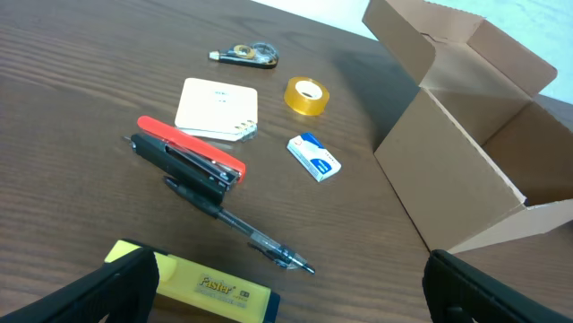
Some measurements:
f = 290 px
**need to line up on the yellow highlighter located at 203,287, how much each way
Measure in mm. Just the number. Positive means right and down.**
(-55, +85)

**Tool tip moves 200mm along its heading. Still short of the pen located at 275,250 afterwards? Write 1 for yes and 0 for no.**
0

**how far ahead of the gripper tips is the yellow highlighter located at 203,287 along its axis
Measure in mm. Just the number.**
63

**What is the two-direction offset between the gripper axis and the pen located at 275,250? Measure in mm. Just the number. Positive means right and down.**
(-10, +90)

